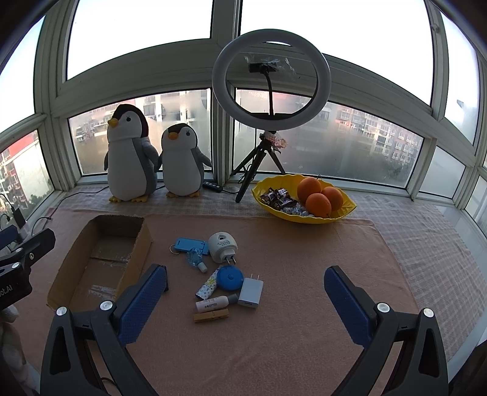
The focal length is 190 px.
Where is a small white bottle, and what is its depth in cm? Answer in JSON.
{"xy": [217, 303], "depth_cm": 27.7}
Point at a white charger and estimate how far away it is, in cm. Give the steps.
Location: (251, 292)
Opposite edges: (241, 288), (261, 293)
Apparent size = √((261 - 241)² + (293 - 288)²) = 21 px
Real size ≈ 3.4 cm
Depth = focal length × real size / apparent size = 190 × 3.4 / 21 = 30.8 cm
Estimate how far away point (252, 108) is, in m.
0.503
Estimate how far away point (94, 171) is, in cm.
60.2
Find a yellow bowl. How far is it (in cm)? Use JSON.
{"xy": [288, 182], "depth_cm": 56.6}
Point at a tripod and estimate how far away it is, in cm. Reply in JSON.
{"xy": [264, 147], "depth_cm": 47.8}
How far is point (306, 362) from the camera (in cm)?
20.7
